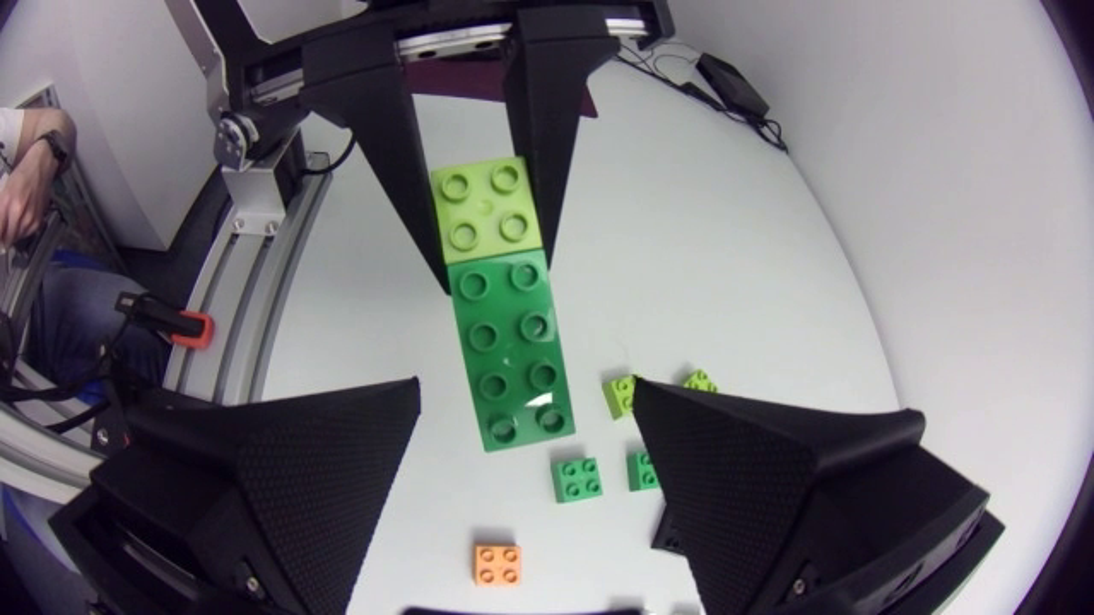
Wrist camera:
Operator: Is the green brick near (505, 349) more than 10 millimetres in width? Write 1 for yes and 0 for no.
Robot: 1
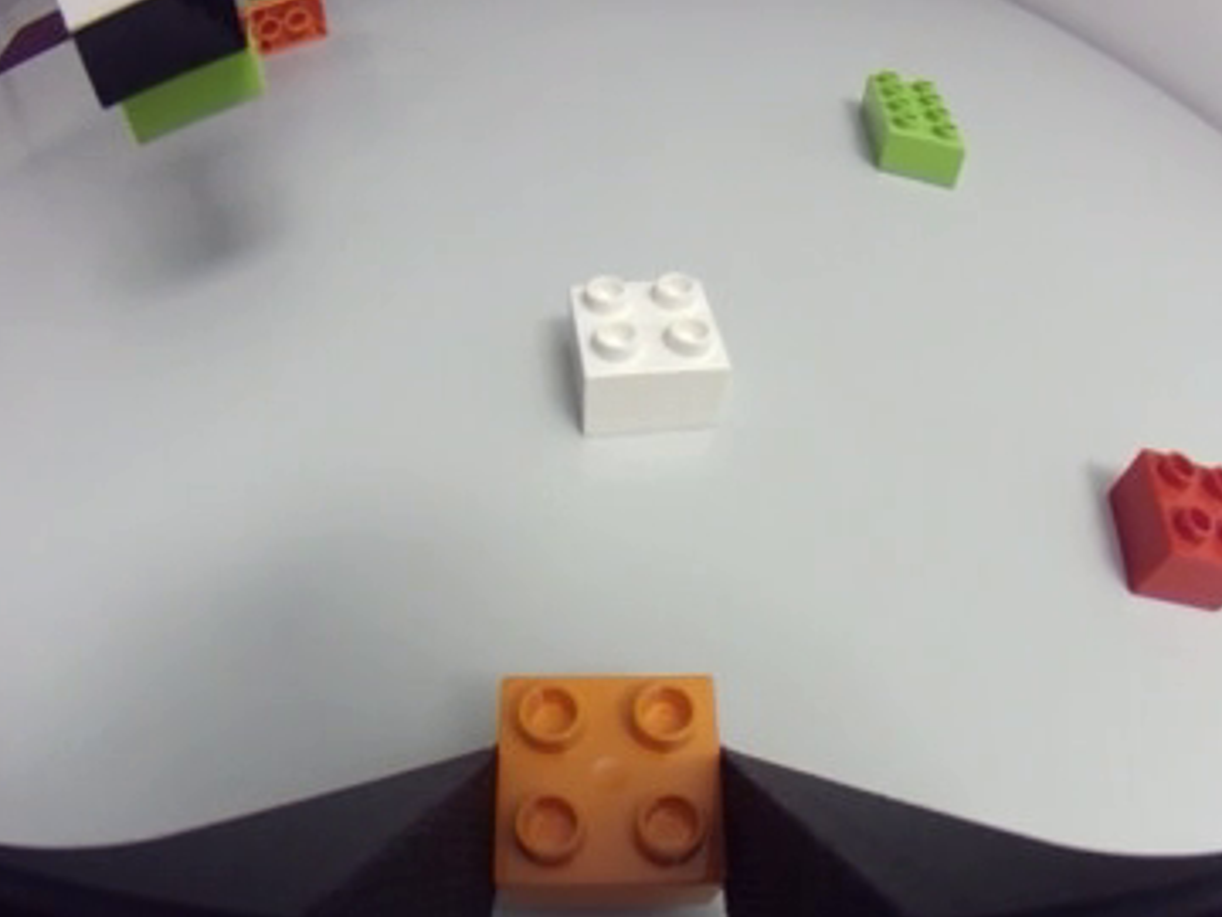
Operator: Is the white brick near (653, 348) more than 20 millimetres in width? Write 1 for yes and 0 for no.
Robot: 1
